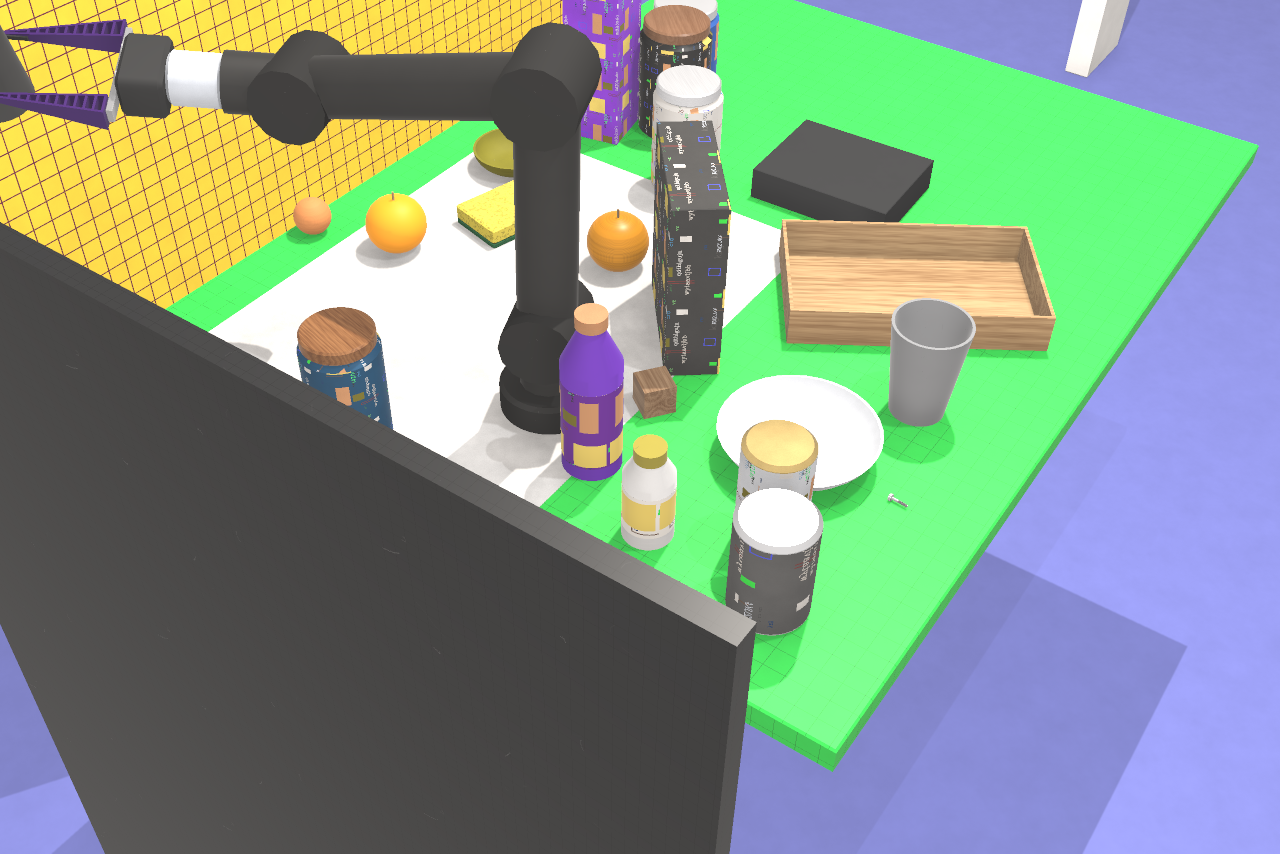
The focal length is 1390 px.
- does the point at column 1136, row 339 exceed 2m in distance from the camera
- Yep
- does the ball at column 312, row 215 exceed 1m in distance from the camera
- Yep
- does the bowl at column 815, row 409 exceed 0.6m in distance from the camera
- Yep
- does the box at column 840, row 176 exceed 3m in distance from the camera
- Nope
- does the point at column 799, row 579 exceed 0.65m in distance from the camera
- Yep
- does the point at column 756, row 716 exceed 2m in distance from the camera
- Nope
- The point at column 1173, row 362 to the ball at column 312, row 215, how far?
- 1.99m
